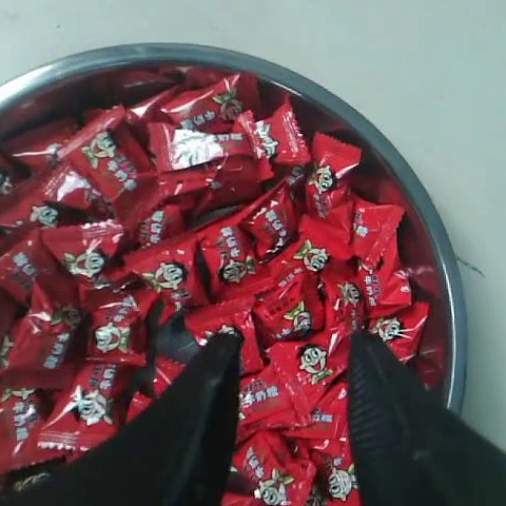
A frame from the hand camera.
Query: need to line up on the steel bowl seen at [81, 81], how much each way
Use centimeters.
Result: left by 8, up by 6
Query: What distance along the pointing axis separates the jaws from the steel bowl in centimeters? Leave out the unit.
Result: 11
